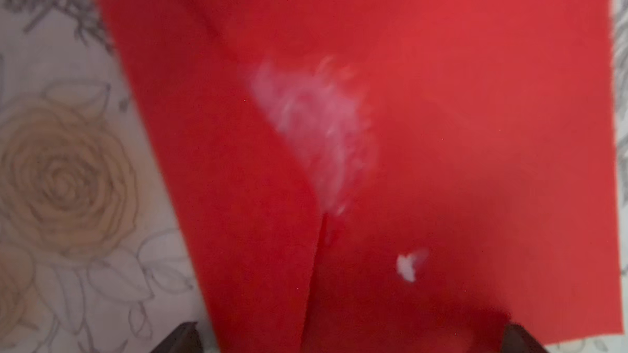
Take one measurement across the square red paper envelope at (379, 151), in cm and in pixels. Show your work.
Physical span ≈ 10.6 cm
Edge pixels: (173, 203), (611, 93)
Span in pixels = √((611 − 173)² + (203 − 93)²) = 452 px
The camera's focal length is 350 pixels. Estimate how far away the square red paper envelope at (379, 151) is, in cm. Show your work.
Depth = focal length × physical span / span in pixels = 350 × 10.6 / 452 = 8.2 cm
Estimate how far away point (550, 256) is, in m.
0.09
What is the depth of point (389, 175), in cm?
8.4
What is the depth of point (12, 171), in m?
0.08
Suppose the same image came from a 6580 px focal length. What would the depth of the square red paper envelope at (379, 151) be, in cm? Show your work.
Depth = focal length × physical span / span in pixels = 6580 × 10.6 / 452 = 154.3 cm
